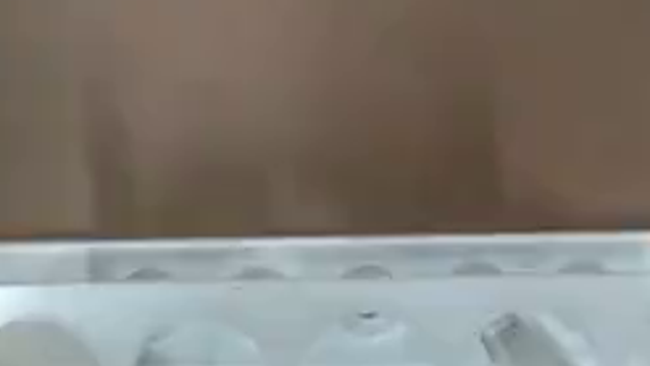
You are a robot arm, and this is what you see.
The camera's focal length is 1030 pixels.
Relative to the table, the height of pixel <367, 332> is 3.6 in.
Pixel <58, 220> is 0.0 in above the table.
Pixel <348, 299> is 3.7 in above the table.
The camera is 10.4 in above the table.
